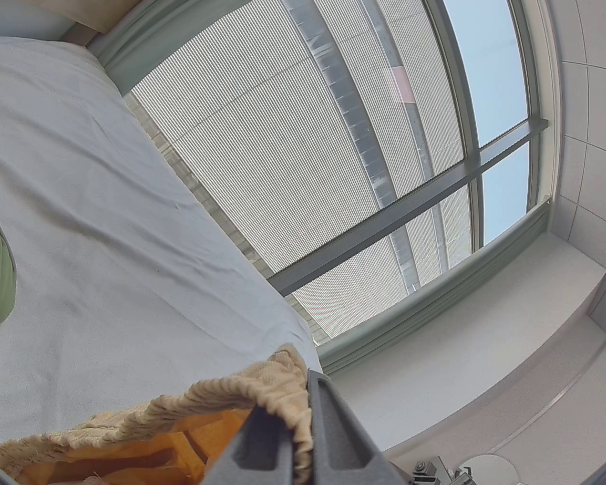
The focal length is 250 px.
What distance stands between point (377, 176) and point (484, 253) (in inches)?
49.44

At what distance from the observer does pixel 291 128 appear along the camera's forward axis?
3.868 ft

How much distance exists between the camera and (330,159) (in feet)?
4.341

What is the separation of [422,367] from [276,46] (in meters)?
2.400

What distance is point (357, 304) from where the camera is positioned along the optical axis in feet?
6.085

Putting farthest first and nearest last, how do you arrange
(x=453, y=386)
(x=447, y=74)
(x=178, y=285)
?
1. (x=453, y=386)
2. (x=447, y=74)
3. (x=178, y=285)

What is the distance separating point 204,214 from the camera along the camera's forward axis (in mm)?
1062

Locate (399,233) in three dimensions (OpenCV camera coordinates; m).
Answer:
(0.652, -0.059, 1.619)

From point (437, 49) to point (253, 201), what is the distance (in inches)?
55.86

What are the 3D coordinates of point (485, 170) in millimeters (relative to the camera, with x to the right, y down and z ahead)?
(1314, -516, 1507)

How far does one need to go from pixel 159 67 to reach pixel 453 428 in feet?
10.888

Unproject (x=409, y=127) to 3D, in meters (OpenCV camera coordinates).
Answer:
(0.646, -0.696, 1.350)

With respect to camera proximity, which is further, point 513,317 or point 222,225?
point 513,317

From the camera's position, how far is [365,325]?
1878mm

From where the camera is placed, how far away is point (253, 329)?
0.868 m

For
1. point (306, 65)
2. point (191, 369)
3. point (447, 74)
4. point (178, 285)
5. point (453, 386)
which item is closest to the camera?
point (191, 369)

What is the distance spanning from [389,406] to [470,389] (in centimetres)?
66.0

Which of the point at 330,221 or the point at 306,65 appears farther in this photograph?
the point at 330,221

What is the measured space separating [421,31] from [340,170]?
96.1cm

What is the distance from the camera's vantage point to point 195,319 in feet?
1.907

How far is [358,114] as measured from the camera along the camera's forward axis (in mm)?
1234

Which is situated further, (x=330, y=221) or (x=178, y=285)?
(x=330, y=221)

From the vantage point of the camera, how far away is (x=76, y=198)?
1.251 feet
